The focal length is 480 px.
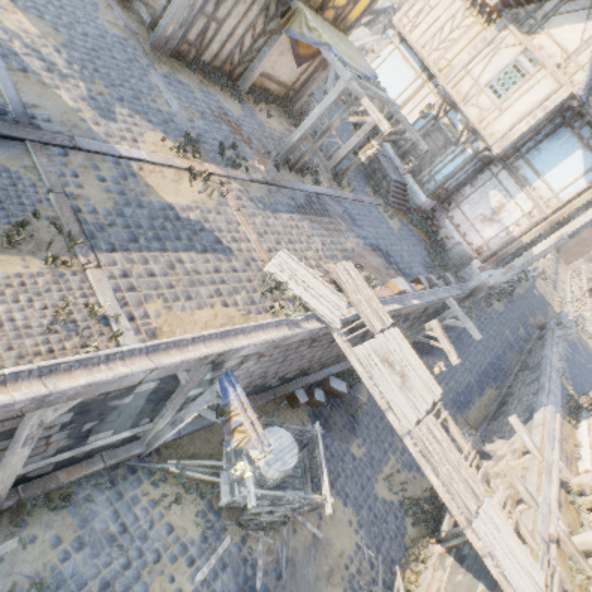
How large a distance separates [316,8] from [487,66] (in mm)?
7600

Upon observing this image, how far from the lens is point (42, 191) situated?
24.0 feet

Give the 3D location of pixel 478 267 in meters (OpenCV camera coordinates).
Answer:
(7.37, -1.14, 19.27)

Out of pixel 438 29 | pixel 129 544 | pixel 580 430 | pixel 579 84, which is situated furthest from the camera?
pixel 438 29

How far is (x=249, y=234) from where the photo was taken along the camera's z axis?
417 inches

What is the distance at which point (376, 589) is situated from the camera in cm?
1151

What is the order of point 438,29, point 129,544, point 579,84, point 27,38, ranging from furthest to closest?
point 438,29
point 579,84
point 27,38
point 129,544

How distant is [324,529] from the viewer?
37.9ft

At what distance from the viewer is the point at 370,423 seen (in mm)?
15446

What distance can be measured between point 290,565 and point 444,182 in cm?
1506

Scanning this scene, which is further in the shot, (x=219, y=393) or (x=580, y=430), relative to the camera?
(x=580, y=430)

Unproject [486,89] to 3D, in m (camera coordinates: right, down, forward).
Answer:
(7.20, -7.80, 18.14)

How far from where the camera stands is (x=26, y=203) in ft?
22.9

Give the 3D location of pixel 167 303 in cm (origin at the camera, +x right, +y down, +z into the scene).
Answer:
(-206, 12, 767)

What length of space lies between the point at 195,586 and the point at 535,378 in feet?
58.0

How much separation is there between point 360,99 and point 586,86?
877 centimetres

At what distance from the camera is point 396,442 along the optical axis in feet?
51.8

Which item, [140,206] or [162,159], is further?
[162,159]

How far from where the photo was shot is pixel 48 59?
30.6ft

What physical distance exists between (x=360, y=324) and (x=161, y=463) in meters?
6.39

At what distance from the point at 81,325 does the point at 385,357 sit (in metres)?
6.79

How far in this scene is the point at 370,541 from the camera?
12368 mm

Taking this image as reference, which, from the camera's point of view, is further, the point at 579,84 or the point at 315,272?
the point at 579,84
